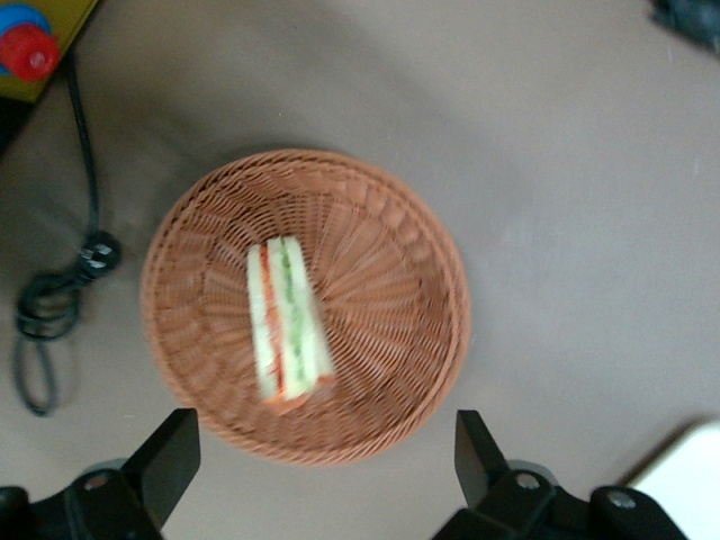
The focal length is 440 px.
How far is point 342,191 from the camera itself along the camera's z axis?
38.9cm

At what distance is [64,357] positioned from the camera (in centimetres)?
46.8

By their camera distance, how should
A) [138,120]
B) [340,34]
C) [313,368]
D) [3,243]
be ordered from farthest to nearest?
[3,243] → [138,120] → [340,34] → [313,368]

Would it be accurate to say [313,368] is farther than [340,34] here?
No

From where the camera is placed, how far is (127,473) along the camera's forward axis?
0.113 meters

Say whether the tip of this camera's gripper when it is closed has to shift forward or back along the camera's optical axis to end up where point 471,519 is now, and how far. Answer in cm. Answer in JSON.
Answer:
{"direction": "back", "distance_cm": 7.9}

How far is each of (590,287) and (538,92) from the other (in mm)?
189

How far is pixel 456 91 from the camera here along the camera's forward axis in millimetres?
389

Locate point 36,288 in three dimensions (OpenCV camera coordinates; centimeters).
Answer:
(-32.9, 1.3, 43.7)

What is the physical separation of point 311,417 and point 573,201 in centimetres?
33.0

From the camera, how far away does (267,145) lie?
1.337 feet

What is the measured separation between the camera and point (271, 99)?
1.307ft

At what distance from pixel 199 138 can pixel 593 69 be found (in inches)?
14.18

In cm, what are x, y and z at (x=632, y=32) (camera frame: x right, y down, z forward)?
(23.0, -20.8, 37.1)

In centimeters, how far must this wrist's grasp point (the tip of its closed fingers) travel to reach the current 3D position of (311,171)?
24.7

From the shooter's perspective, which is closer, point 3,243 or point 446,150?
point 446,150

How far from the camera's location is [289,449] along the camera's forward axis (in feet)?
1.382

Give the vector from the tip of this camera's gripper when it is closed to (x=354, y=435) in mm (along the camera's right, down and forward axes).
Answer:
(4, 102, 257)

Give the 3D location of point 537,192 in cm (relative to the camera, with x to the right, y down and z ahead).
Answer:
(16.2, -7.7, 40.4)

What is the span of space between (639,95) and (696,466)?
1.249 ft

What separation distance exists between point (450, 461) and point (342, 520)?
5.67 inches

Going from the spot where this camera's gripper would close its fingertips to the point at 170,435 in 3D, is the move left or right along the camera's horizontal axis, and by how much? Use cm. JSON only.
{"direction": "left", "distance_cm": 4.4}

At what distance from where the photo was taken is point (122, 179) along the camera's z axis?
0.421 metres

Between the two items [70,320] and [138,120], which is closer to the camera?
[138,120]

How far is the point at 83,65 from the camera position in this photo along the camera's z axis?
1.311 feet

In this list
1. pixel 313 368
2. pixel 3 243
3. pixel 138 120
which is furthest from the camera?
pixel 3 243

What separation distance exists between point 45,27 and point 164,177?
138 millimetres
